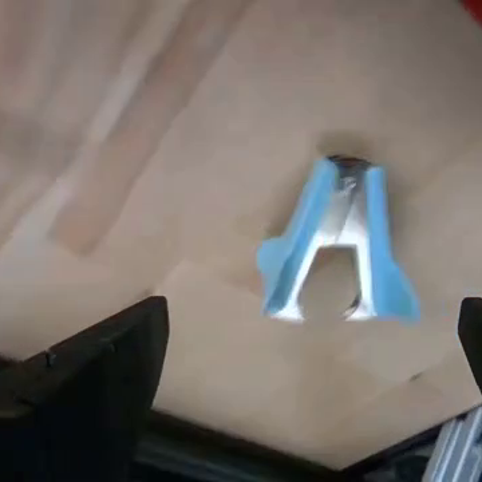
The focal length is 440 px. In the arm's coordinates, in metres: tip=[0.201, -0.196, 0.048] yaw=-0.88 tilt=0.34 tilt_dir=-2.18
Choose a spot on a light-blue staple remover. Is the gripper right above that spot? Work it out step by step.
Light-blue staple remover: at (340, 218)
Where the gripper would land: (298, 249)
Offset right in the picture ≈ 0.012 m
Offset up in the picture ≈ 0.010 m
Picture right, in the arm's axes = (cos(yaw), sin(yaw)) = (cos(-0.88), sin(-0.88)) = (0.637, -0.771)
Picture up, in the arm's axes = (-sin(yaw), cos(yaw)) = (0.771, 0.637)
Move = offset right · picture right + offset up · picture up = 0.012 · (0.637, -0.771) + 0.010 · (0.771, 0.637) = (0.015, -0.003) m
Target = tip + move = (0.201, -0.196) + (0.015, -0.003) = (0.216, -0.199) m
Length of the move = √(0.015² + (-0.003)²) = 0.015 m
Lined up (within 0.02 m)? 0.015 < 0.02, so yes
